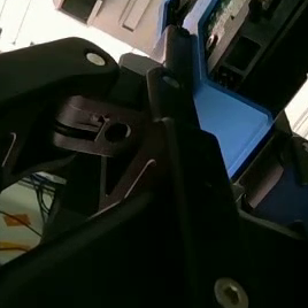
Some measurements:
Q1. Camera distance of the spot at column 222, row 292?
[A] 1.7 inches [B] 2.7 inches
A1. B

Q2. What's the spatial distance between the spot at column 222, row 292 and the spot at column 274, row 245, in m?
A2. 0.025 meters.

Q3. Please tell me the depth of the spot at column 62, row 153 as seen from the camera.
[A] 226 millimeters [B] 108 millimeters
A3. B

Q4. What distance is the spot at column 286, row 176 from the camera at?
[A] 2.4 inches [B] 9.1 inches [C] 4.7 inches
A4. C

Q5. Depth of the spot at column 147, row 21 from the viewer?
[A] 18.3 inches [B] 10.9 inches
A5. A

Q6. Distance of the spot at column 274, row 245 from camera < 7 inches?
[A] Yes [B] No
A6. A

